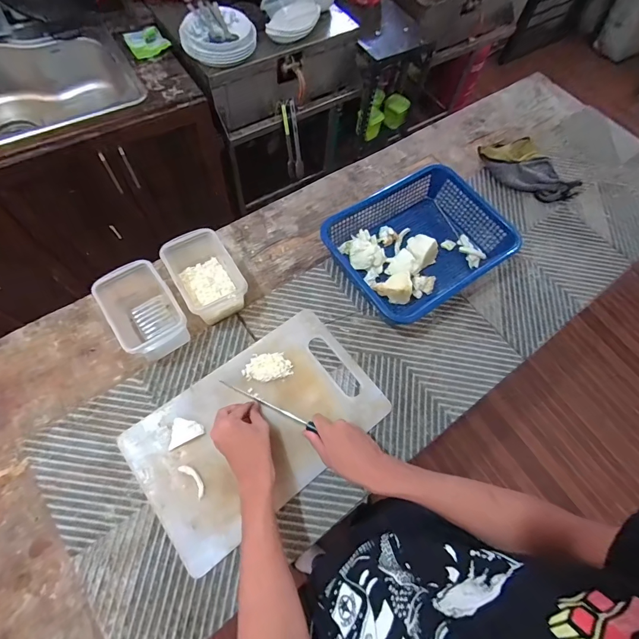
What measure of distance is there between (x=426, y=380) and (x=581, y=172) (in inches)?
25.63

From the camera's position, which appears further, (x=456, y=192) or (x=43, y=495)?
(x=456, y=192)

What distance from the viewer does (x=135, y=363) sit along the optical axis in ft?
2.092

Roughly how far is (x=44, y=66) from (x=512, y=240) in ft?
5.168

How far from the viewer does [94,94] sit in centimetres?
126.0

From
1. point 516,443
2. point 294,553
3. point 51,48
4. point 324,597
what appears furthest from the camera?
point 516,443

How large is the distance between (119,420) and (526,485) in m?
1.636

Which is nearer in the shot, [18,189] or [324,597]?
[324,597]

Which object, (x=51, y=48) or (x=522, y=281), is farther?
(x=51, y=48)

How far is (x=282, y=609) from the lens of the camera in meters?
0.384

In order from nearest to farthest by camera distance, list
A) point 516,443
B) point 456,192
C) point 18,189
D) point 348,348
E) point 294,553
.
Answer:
point 294,553
point 348,348
point 456,192
point 18,189
point 516,443

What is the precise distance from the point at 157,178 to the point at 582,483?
2.130 m

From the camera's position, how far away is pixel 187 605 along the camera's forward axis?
50.0 cm

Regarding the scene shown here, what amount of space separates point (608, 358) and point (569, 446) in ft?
1.739

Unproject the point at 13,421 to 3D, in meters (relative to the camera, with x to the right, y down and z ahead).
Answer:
(-0.503, 0.168, 0.585)

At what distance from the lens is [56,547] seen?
0.523 m

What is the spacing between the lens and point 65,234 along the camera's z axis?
118.8cm

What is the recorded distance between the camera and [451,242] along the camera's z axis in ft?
2.539

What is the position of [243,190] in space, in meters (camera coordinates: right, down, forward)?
(-0.351, -0.596, 1.648)

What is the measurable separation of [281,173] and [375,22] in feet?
2.051

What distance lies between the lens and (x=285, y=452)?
59.3cm

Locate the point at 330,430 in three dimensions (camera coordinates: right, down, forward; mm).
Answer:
(17, 170, 542)

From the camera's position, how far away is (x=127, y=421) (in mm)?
593
